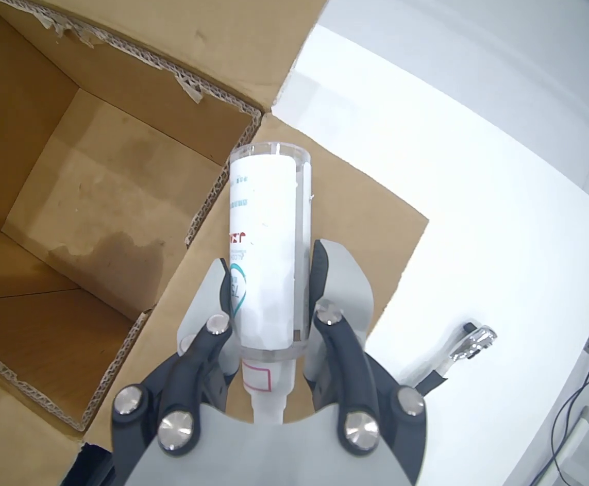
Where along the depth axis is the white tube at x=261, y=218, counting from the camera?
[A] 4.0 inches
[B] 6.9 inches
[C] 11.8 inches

A

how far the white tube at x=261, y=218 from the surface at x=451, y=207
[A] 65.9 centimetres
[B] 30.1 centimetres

B

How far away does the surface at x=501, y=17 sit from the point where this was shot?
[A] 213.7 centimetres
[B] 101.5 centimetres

B

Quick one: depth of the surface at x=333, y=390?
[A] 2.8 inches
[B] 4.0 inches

A

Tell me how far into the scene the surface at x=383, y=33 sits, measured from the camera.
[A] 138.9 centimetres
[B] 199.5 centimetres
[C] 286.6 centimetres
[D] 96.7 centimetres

D

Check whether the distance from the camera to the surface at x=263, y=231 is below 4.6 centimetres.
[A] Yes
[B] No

B

